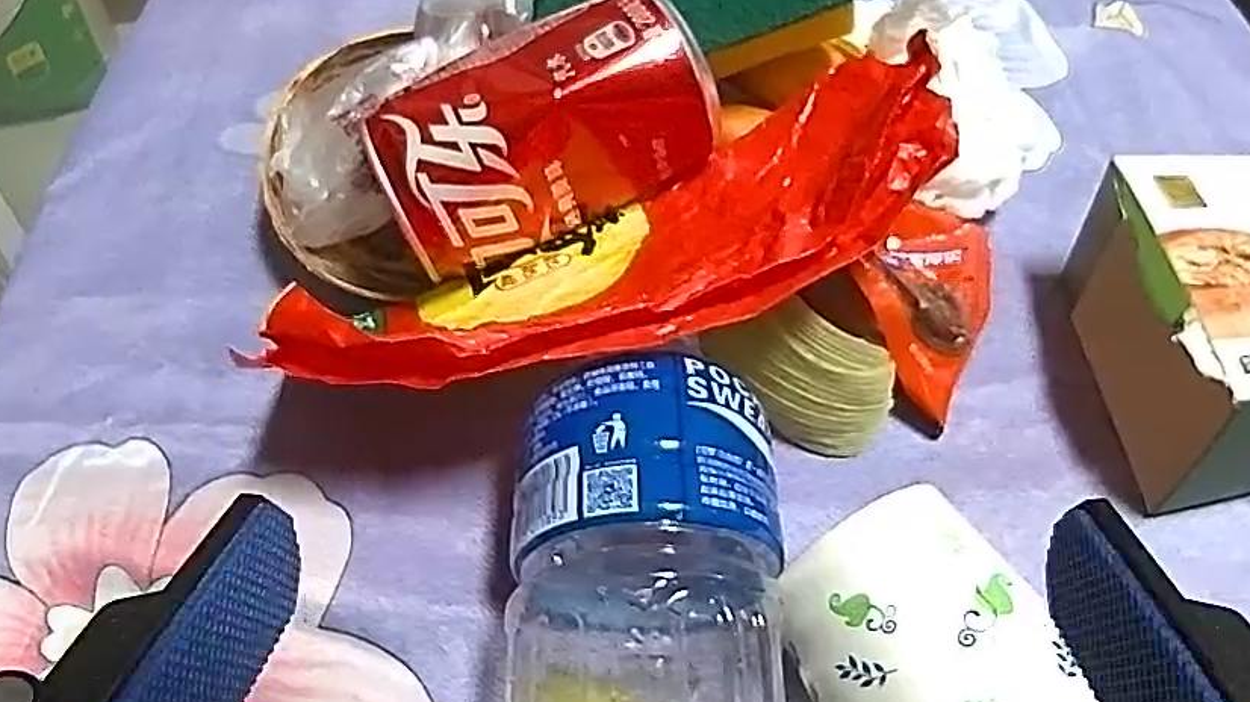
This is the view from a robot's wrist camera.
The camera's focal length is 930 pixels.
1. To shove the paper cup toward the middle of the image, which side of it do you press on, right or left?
right
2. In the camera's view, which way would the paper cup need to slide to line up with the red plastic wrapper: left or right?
left
